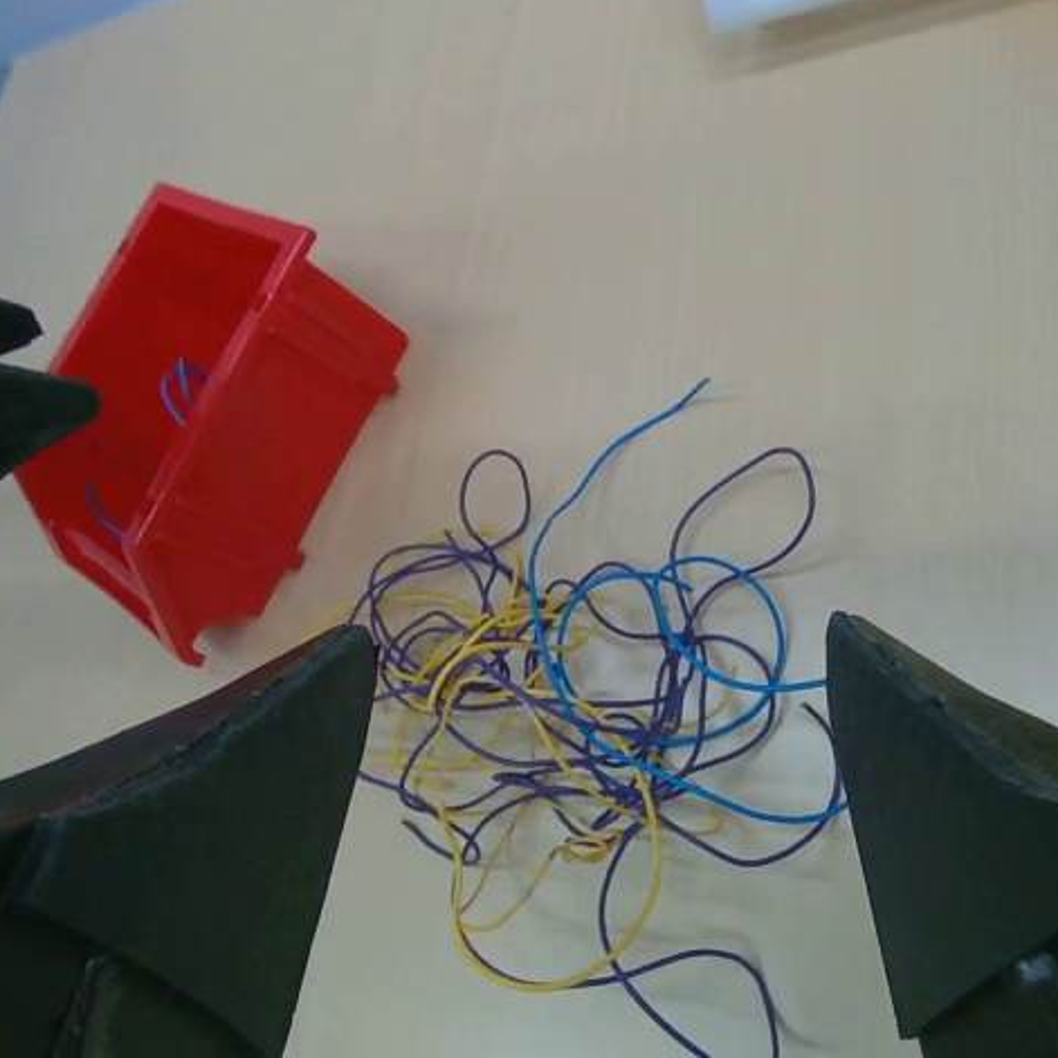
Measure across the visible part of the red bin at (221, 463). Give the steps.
True size ≈ 13.5 cm
Edges: (65, 339), (327, 491)
Apparent size = √((327 - 65)² + (491 - 339)²) = 303 px
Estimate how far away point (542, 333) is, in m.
0.377
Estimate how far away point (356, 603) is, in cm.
37.6
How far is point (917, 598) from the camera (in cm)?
27.7
